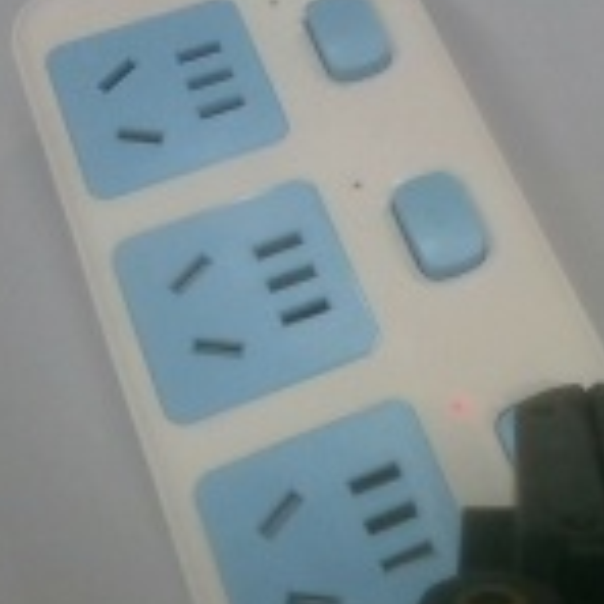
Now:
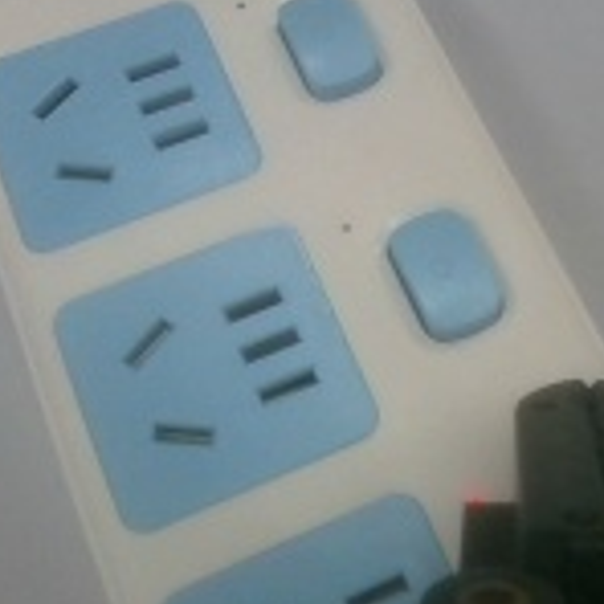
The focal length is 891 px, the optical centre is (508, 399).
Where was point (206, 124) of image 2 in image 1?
[242, 98]
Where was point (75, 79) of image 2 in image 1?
[133, 60]
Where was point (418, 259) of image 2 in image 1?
[416, 211]
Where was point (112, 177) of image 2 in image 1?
[162, 140]
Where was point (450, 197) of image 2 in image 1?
[446, 163]
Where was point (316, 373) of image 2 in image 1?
[328, 301]
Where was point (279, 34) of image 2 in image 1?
[305, 27]
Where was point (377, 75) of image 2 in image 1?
[387, 62]
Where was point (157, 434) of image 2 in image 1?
[195, 347]
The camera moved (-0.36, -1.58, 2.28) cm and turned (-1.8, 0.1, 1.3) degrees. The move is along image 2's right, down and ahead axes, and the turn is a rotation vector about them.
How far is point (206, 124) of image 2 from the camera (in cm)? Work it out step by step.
Match in image 1: (242, 98)
Lens distortion: small
With the camera's turn undone = (242, 98) rotated by (1.8, -0.1, -1.3) degrees = (230, 73)
Disparity in y = 73 - 124 = -51 px
Pixels from centre = 73 - 399 = -326 px
Depth = (focal length × move down - pixels from centre × move ahead) / disparity = (891 × (-1.58) - (-326) × 2.28) / (-51) = (-1407.78 - (-743.28)) / (-51) = -664.5 / (-51) = 13.0 cm
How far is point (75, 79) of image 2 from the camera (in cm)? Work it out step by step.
Match in image 1: (133, 60)
Lens distortion: small
With the camera's turn undone = (133, 60) rotated by (1.8, -0.1, -1.3) degrees = (118, 36)
Disparity in x = 118 - 75 = 43 px
Pixels from centre = 118 - 508 = -390 px
Depth = (focal length × move right - pixels from centre × move ahead) / disparity = (891 × (-0.36) - (-390) × 2.28) / 43 = (-320.76 - (-889.2)) / 43 = 568.44 / 43 = 13.2 cm
